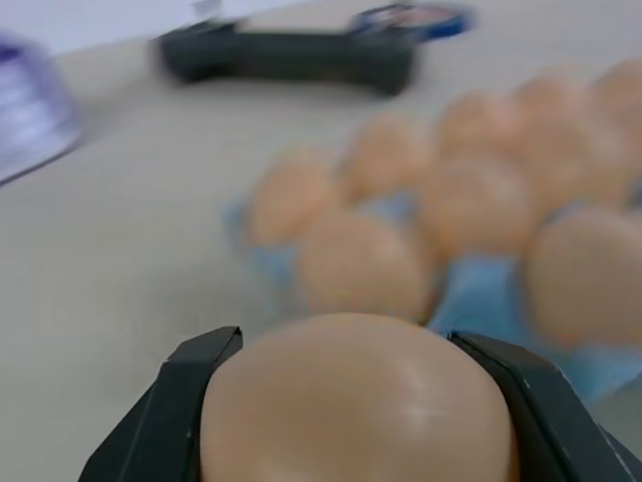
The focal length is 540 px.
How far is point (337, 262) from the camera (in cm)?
16.1
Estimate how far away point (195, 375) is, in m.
0.075
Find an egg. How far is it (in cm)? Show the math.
Pixel: (360, 452)
Opposite edges: (201, 471), (516, 471)
Size in the image = 516 - 201 = 315 px
Real size ≈ 3.9 cm
Distance = focal length * real size / size in the image = 540 * 3.9 / 315 = 6.7 cm
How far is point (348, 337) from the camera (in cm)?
7.3
